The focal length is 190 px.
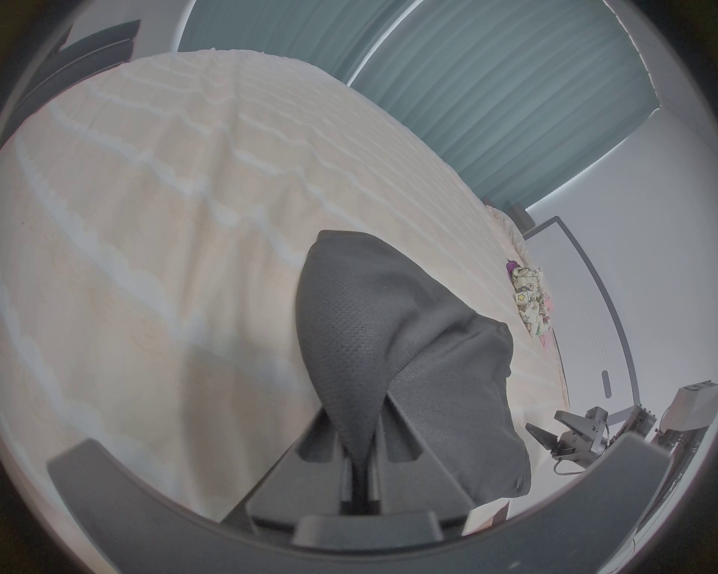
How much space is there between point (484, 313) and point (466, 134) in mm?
1509

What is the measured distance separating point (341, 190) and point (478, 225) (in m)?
0.618

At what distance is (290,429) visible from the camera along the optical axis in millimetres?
82

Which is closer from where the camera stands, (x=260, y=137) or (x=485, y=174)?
(x=260, y=137)

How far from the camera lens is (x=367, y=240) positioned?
151mm

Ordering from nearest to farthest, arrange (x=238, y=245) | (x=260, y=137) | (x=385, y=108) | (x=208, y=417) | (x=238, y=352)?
(x=208, y=417) → (x=238, y=352) → (x=238, y=245) → (x=260, y=137) → (x=385, y=108)

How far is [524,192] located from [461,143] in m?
0.782

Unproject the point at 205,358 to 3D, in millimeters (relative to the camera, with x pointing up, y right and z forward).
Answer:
(-33, -72, 73)

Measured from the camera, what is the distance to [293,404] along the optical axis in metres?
0.090

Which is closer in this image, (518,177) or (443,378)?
(443,378)

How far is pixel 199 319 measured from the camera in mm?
79

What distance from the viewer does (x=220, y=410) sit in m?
0.067

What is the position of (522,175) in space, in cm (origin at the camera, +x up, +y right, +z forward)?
(94.7, 139.1, 120.2)

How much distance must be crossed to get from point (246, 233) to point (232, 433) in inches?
4.49

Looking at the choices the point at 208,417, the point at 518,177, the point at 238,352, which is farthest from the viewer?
the point at 518,177

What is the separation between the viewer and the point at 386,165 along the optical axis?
331 mm

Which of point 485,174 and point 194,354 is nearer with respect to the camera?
point 194,354

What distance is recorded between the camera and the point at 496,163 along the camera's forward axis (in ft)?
3.910

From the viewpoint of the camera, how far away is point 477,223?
0.615 metres

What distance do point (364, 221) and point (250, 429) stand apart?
0.198 meters

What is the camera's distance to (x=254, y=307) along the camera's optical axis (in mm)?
99

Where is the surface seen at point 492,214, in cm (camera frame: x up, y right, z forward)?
(50.9, 93.7, 114.9)

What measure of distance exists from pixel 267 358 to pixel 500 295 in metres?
0.502
